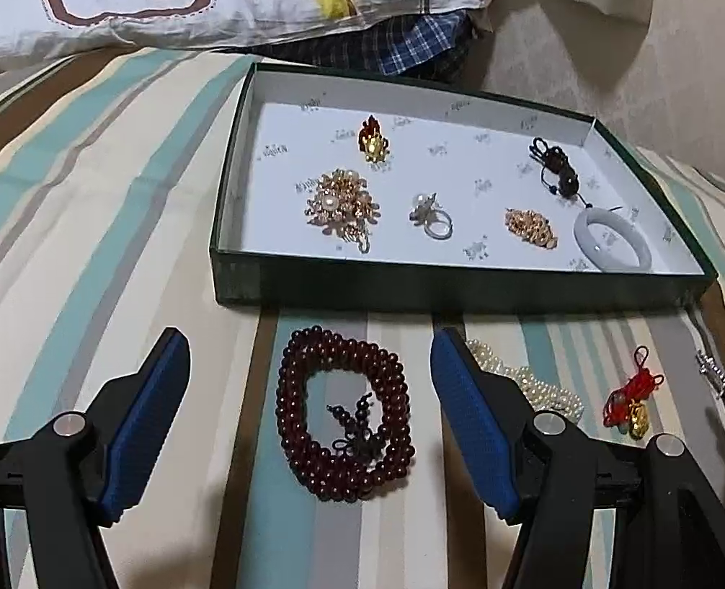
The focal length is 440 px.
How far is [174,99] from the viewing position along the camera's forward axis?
0.31 m

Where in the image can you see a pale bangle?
(612, 244)

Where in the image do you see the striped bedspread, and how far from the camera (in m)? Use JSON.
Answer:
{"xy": [24, 264], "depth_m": 0.177}

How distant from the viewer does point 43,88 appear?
293 millimetres

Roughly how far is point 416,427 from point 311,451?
0.05m

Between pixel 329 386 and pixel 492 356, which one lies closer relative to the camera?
pixel 329 386

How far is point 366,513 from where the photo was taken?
0.15 m

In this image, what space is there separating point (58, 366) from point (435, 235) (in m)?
0.21

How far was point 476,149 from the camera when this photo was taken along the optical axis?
0.34 meters

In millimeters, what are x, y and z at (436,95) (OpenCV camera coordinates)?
(64, -161, 338)

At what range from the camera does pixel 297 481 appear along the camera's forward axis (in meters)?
0.15

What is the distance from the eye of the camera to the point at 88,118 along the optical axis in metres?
0.27

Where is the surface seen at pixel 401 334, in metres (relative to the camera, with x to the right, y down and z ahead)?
(0.018, 0.019, 0.207)

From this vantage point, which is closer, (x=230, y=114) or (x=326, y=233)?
(x=326, y=233)

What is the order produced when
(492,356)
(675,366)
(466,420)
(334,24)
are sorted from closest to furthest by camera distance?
(466,420)
(492,356)
(675,366)
(334,24)

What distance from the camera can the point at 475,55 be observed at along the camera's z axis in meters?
0.96

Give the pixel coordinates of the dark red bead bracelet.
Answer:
(348,419)

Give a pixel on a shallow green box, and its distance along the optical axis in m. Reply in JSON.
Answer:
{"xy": [456, 282], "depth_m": 0.199}

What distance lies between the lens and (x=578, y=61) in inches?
31.26

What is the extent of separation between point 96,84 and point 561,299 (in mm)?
396

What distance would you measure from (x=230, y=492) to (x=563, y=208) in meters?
0.29
